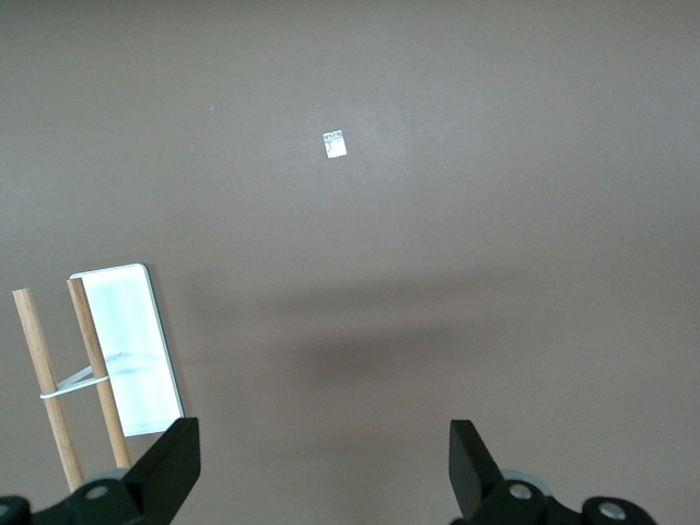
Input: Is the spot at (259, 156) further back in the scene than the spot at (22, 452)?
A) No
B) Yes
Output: A
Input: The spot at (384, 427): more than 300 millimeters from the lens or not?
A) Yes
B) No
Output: A
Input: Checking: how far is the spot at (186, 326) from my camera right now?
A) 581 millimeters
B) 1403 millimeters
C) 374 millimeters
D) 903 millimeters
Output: A
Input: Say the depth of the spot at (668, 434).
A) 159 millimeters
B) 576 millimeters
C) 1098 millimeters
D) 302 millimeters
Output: B
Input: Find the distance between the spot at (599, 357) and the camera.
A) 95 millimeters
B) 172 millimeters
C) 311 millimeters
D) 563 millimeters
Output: D
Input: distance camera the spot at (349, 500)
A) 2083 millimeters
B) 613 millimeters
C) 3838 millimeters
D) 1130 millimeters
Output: B
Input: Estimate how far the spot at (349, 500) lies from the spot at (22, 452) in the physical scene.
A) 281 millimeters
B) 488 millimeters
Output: B
